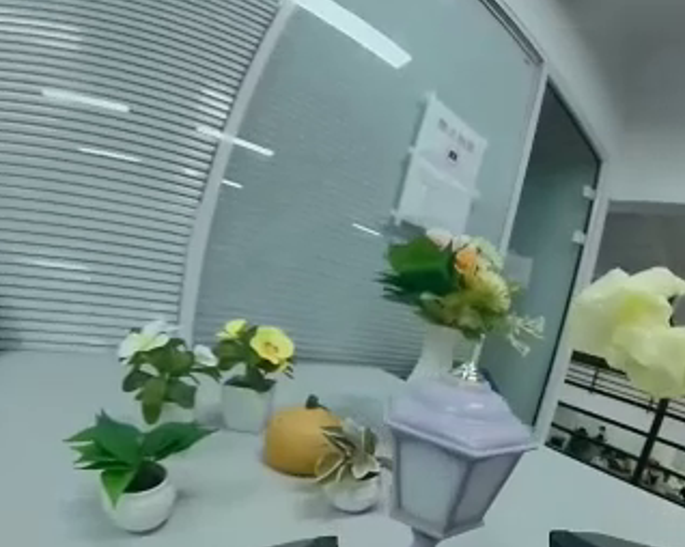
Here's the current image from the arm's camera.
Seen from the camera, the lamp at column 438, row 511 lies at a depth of 12 cm.
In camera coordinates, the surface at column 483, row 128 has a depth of 128 cm.
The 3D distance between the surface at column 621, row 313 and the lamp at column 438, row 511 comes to 14 cm.
